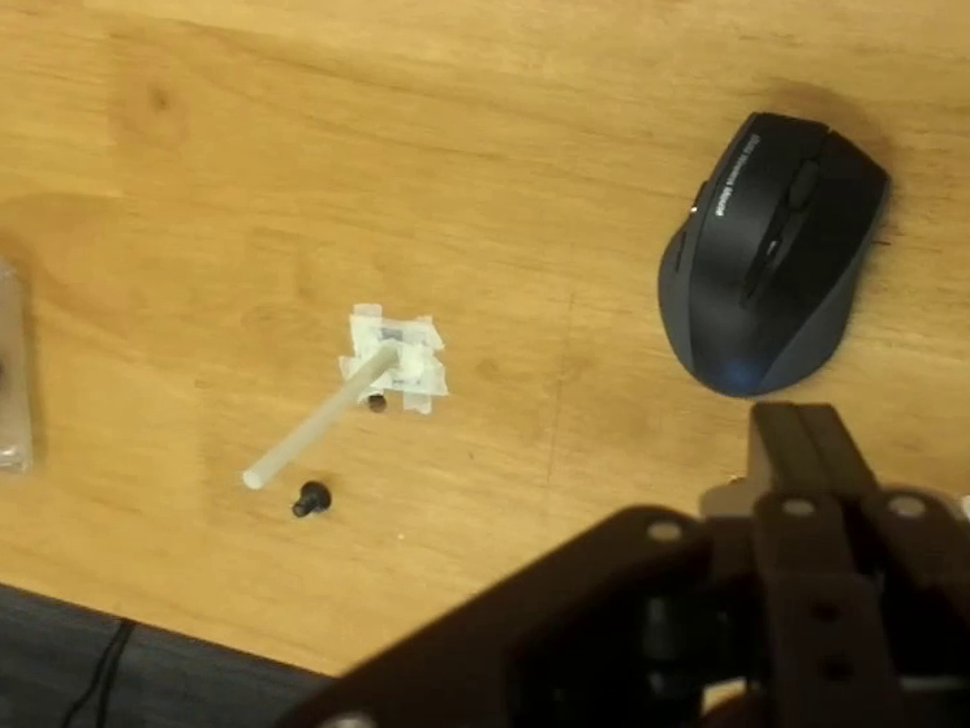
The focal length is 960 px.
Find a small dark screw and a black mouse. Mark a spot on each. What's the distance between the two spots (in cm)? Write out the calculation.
Small dark screw: pixel (311, 499), depth ≈ 43.2 cm
Black mouse: pixel (776, 278), depth ≈ 32.2 cm
Difference in the image plane ≈ 21.2 cm
Depth difference = 43.2 − 32.2 = 11.0 cm
Total distance = √(difference in the image plane² + depth difference²) = √(21.2² + 11.0²) = 23.9 cm
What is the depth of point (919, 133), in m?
0.33
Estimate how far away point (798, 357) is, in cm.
34.6
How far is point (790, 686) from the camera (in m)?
0.09
